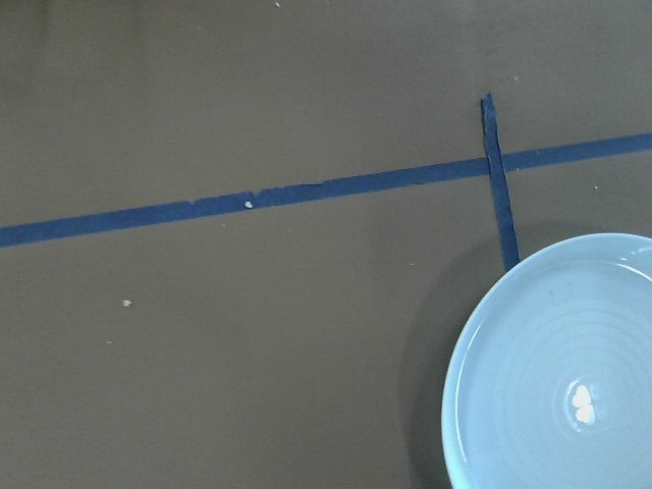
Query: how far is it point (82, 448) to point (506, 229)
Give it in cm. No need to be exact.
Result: roughly 28 cm
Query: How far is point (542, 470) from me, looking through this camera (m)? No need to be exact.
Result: roughly 0.27 m
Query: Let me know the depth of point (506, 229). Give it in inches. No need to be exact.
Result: roughly 12 in
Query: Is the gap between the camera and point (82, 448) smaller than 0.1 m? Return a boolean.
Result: false
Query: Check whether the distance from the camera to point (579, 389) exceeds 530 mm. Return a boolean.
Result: false
